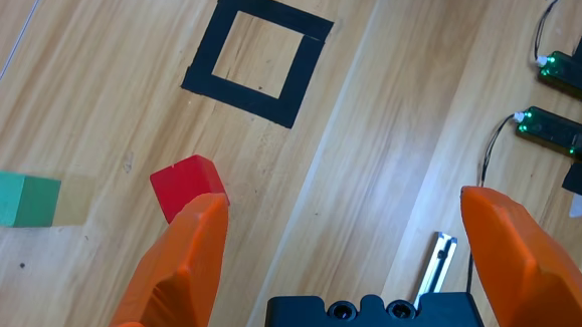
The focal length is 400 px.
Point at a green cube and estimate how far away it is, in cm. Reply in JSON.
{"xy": [27, 197], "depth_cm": 29.9}
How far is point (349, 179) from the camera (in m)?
0.33
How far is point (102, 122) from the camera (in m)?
0.34
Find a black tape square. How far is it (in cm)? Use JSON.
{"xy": [279, 109], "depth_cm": 33.6}
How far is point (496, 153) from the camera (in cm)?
32.9
